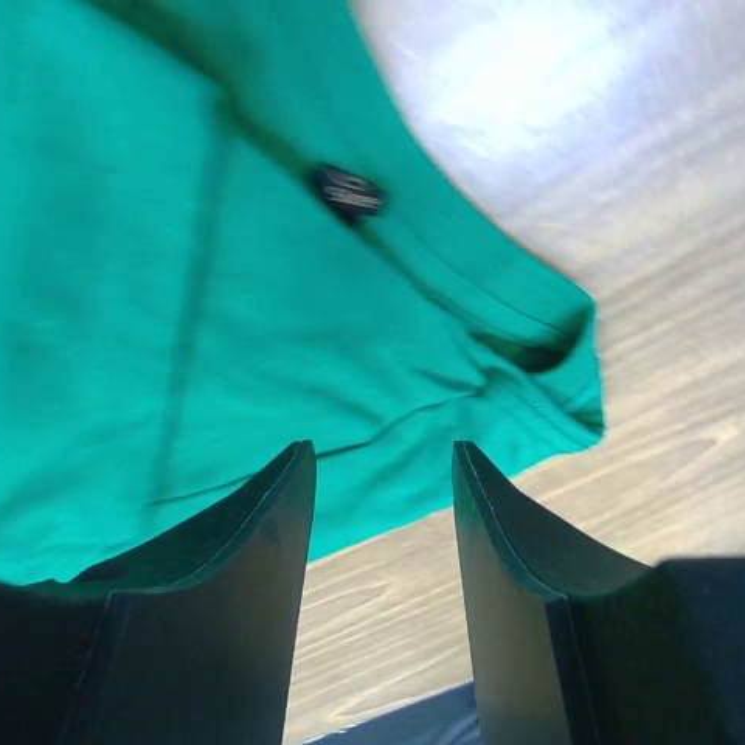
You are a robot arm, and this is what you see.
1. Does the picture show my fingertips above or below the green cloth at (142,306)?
The fingertips appear below the green cloth at (142,306) in the picture.
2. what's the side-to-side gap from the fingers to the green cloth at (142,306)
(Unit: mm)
From here, 67 millimetres to the left.
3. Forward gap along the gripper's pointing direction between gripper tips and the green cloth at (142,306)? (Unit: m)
Roughly 0.043 metres.
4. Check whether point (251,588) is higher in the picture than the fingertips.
No.
